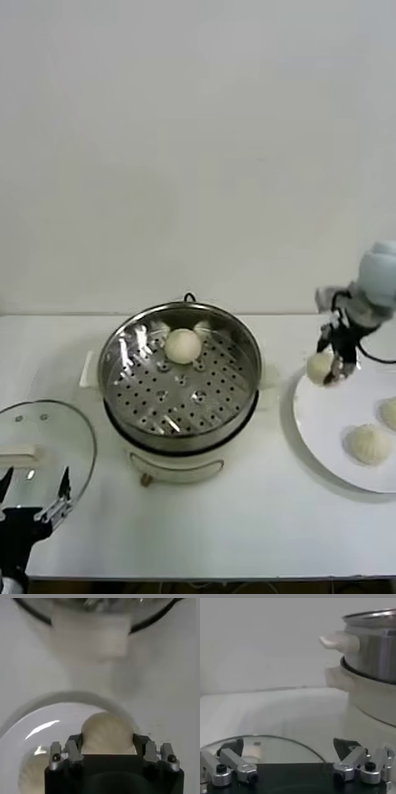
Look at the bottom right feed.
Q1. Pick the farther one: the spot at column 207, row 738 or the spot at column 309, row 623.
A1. spot at column 309, row 623

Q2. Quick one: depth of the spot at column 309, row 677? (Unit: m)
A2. 0.698

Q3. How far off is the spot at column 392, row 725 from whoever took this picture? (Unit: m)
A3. 0.295

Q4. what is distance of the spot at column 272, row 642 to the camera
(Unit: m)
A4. 0.654

